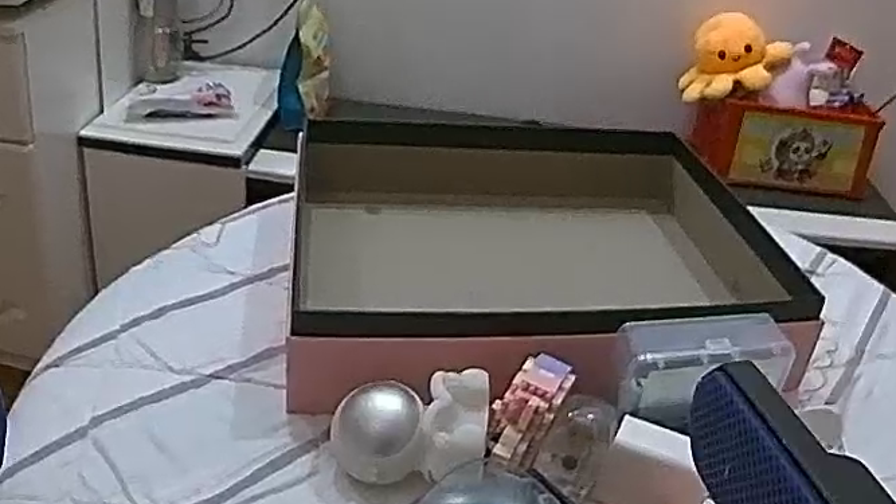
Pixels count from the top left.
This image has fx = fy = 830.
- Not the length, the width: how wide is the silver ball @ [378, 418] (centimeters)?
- 3.8 centimetres
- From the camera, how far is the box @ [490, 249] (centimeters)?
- 53.2 centimetres
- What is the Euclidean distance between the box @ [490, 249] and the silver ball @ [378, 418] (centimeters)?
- 21.8 centimetres
